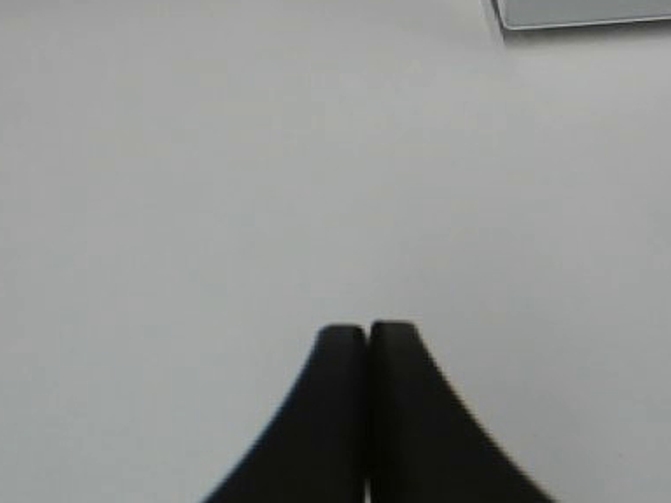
Prompt: Quick one: how much further out is the surface at (640,250) than the surface at (345,414)? Answer in inches. A rough figure will do.
Response: around 13 inches

Prompt: Along the viewing direction, how far away is the surface at (37,465)? Answer in inches. A rough figure will do.
Response: around 15 inches

Prompt: Tell me if the surface at (539,201) is nearer to the camera than 8 inches. Write 1 for yes and 0 for no.
Response: 0

Prompt: What's the distance to the surface at (558,135) from the camera position? Answer in inches. A rough figure will do.
Response: around 19 inches

Prompt: Depth reading at the surface at (532,432)? Answer in inches. A rough figure will do.
Response: around 15 inches

